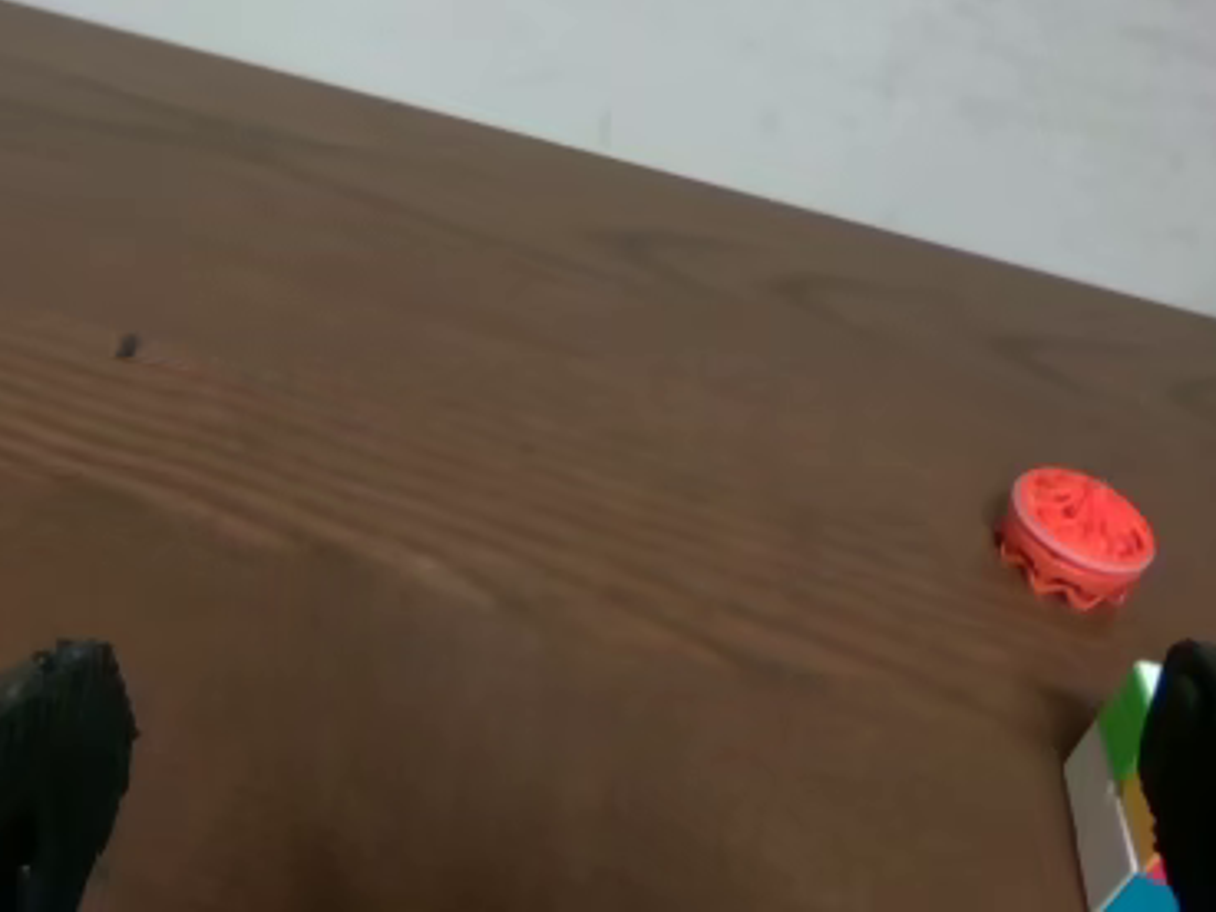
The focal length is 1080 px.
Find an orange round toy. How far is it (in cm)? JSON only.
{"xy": [1078, 536], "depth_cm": 37.7}
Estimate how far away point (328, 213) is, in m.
0.497
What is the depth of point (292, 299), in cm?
43.4
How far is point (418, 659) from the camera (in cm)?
30.2
